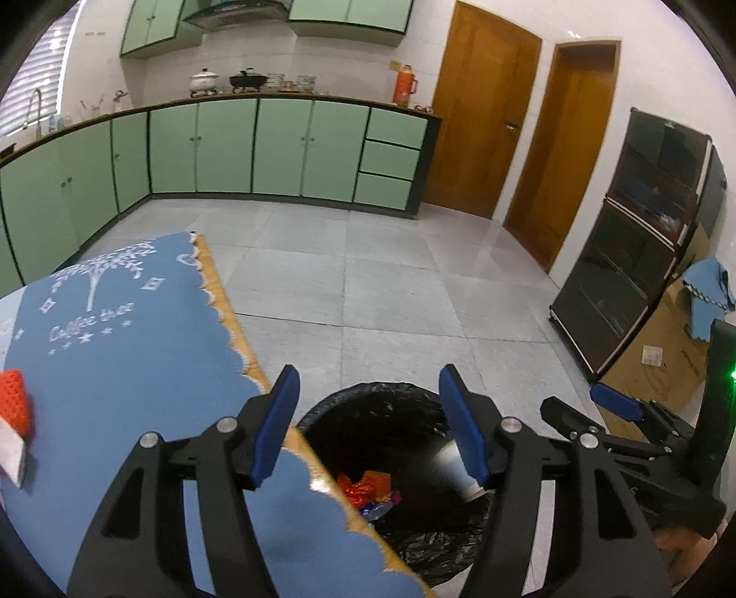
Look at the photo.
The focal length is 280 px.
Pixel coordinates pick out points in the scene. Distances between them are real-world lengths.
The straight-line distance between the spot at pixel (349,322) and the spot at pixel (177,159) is 181.1 cm.
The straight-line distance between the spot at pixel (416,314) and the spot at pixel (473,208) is 183.4 cm.
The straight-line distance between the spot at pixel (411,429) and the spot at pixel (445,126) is 236.5 cm.
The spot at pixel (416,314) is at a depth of 114.2 cm.
